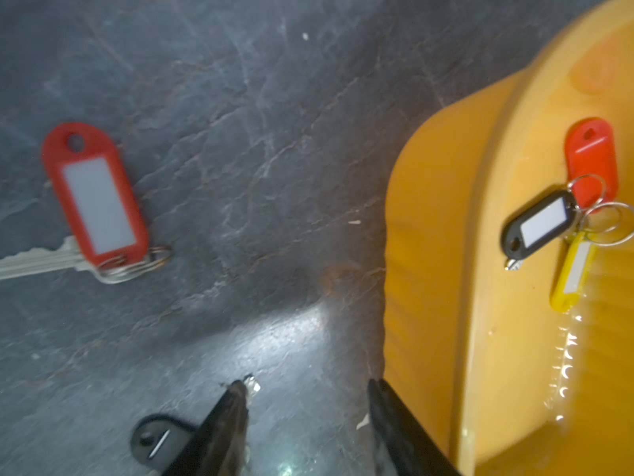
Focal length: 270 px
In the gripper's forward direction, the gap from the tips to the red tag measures 3.2 inches.
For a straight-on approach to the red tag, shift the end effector 5.9 inches to the right and 2.4 inches up.
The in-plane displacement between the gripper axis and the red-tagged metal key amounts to 3.0 inches to the left and 2.2 inches up.
